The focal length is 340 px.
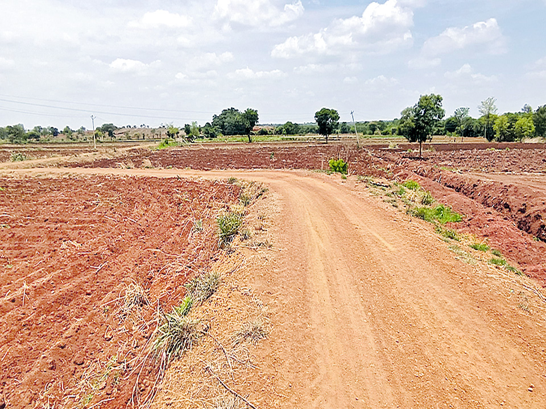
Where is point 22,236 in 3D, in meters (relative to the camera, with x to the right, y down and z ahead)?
(-7.45, 0.95, 10.96)

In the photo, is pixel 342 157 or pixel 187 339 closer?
pixel 187 339

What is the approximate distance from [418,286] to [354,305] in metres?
1.50

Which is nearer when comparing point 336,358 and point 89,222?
point 336,358

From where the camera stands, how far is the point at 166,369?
4.92m

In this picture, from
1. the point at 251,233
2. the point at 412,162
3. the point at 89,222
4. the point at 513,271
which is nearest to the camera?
the point at 513,271

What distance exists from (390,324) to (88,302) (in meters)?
5.68

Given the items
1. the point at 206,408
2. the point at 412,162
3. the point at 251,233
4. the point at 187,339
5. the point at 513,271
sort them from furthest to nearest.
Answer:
the point at 412,162 > the point at 251,233 > the point at 513,271 > the point at 187,339 > the point at 206,408

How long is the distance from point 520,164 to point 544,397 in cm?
2986

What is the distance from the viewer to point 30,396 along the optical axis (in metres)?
4.91

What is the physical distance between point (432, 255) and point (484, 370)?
3850 millimetres

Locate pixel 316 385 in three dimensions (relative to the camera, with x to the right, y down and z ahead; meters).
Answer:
(0.55, 2.24, 4.17)

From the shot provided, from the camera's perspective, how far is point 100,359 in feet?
17.9

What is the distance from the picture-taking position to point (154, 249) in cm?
938

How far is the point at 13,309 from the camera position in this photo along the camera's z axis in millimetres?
6858

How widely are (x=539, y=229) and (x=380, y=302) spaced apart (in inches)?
278

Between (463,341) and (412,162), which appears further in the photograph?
(412,162)

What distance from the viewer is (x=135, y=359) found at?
5.27 metres

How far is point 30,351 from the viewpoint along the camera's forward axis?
18.6 ft

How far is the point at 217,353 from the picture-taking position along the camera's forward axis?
194 inches

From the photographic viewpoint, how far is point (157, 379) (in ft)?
15.6

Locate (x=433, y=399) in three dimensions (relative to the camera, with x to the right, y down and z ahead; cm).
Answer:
(186, 227, 379)

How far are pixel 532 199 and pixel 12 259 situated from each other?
15.9 m
